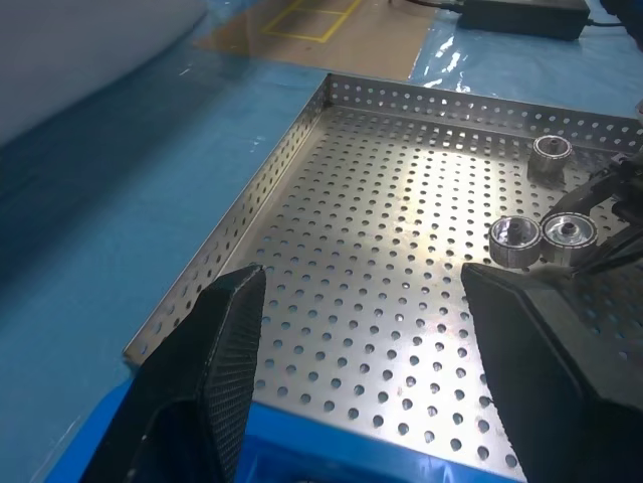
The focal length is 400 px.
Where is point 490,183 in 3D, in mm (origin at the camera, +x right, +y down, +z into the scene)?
(166, -60, 384)

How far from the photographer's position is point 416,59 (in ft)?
1.980

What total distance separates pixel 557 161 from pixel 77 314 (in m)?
0.438

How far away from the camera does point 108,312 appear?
27.7cm

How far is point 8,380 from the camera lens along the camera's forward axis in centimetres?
24.2

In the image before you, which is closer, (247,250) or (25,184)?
(247,250)

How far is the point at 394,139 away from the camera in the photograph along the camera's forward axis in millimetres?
441

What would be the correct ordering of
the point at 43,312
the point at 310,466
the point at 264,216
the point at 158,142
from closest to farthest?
the point at 310,466
the point at 43,312
the point at 264,216
the point at 158,142

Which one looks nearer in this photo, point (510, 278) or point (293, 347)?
point (510, 278)

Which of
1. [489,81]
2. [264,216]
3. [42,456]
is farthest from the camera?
[489,81]

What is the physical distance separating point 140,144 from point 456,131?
1.166 ft

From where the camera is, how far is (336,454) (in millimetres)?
160

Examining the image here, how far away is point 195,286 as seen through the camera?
0.275m

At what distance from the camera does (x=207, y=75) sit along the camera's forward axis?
0.554m

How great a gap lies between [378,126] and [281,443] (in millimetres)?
377

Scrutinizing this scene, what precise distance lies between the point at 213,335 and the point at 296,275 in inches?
9.10

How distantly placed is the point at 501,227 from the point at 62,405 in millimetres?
322

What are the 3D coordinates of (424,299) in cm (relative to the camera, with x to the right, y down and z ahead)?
(7.5, 3.9, 28.6)

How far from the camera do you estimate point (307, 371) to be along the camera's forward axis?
247mm

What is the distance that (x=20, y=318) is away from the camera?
27.3cm

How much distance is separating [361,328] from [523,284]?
0.196 m

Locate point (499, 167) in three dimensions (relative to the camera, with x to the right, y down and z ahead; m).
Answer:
(0.183, -0.080, 0.403)

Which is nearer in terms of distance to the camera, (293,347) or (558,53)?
(293,347)
